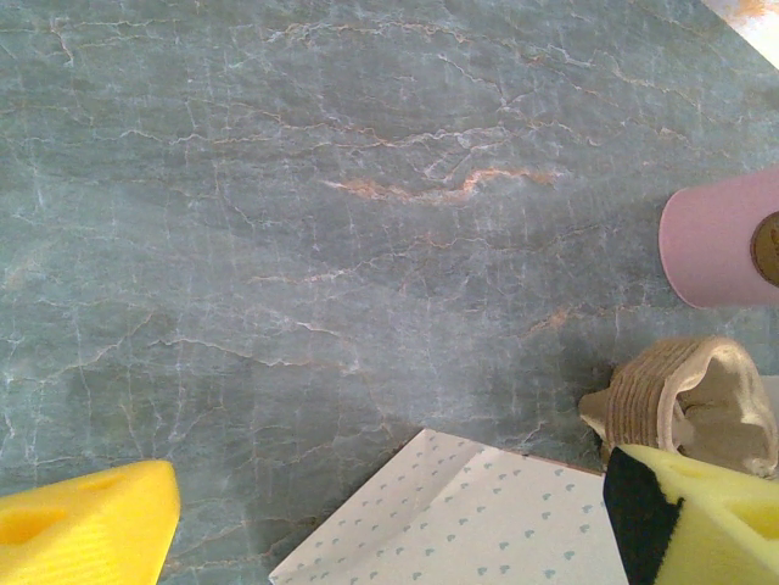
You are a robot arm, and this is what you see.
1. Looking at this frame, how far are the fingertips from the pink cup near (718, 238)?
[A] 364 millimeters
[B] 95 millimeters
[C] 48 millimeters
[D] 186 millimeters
[A] 364 millimeters
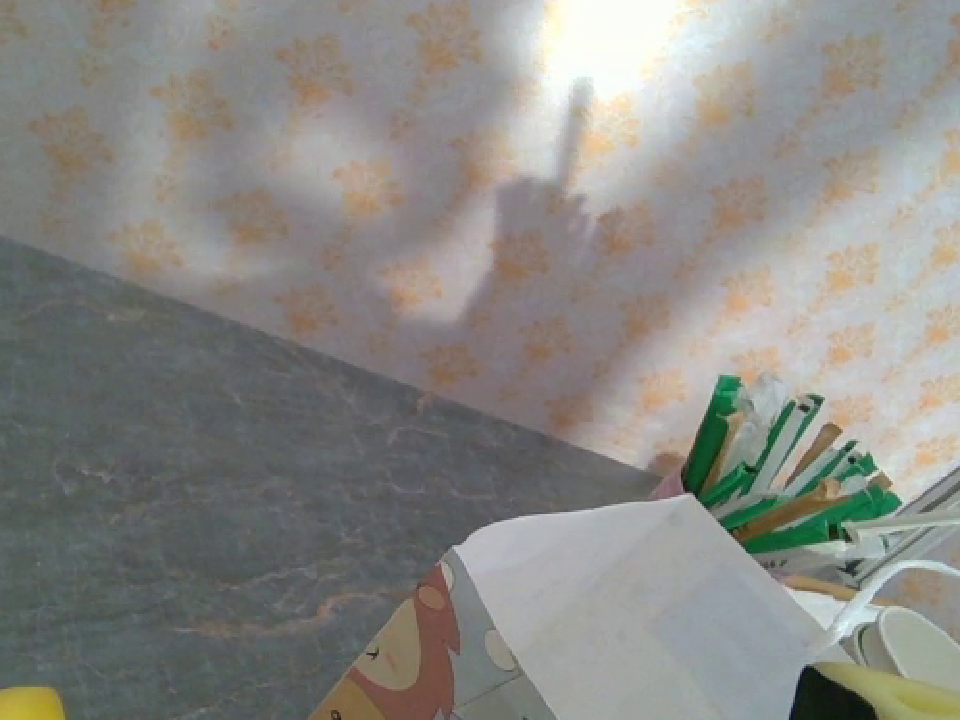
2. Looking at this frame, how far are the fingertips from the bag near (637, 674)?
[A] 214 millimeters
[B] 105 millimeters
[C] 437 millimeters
[B] 105 millimeters
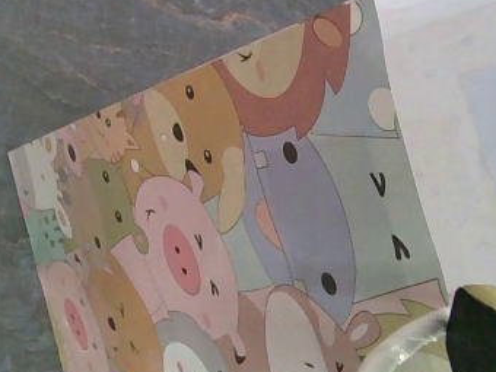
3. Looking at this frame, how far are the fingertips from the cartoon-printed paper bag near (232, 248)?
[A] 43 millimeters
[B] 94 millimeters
[B] 94 millimeters
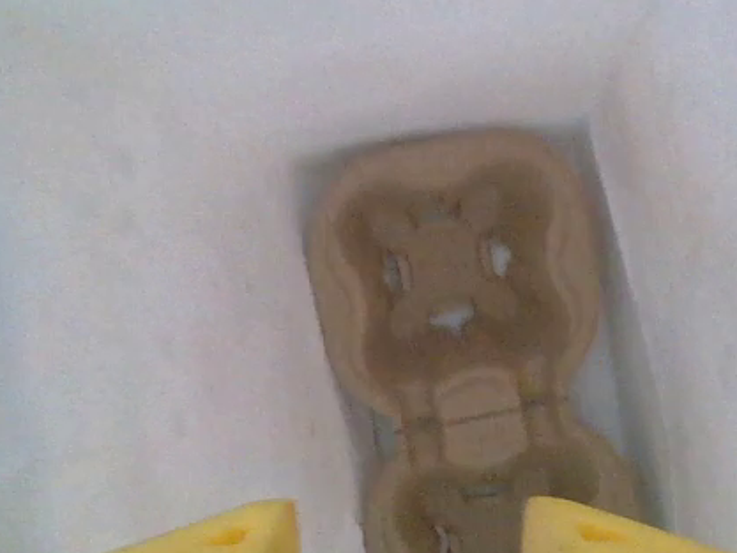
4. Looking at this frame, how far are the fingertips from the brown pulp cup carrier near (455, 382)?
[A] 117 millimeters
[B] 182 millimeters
[B] 182 millimeters
